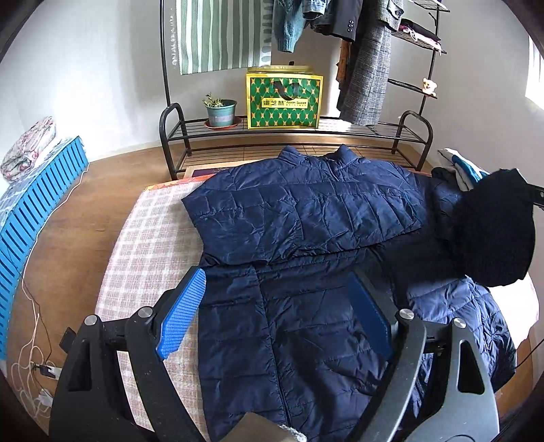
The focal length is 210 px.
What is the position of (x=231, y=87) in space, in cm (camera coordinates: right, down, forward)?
(-24.5, -75.9, 104.7)

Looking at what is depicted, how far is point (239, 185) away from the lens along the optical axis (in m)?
0.45

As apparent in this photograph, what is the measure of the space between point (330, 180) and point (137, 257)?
44.3 centimetres

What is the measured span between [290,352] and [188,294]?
7.74 inches

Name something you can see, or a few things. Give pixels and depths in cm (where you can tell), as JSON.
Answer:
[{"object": "navy quilted jacket", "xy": [306, 210], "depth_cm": 38.3}, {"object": "plant pot", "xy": [222, 112], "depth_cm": 82.9}, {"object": "black metal rack", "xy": [289, 132]}, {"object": "checked bed cover", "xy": [149, 238], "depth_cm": 38.0}, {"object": "blue slatted crate", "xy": [37, 207]}]

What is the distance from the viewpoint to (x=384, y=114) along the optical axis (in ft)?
3.89

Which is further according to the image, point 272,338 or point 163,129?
point 163,129

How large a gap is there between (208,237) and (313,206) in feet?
0.66

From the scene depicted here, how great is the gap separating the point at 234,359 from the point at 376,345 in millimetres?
212

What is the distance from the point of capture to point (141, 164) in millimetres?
1133

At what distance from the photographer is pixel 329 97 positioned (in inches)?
44.85

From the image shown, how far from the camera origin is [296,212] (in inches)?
15.00

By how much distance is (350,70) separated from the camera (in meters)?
0.67

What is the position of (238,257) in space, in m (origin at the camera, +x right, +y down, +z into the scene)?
(-0.051, 0.060, 0.306)

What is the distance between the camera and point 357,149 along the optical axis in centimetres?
122.6

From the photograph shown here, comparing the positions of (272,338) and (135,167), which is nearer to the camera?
(272,338)

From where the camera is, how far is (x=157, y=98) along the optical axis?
3.306 ft

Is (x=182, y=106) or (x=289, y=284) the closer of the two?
(x=289, y=284)
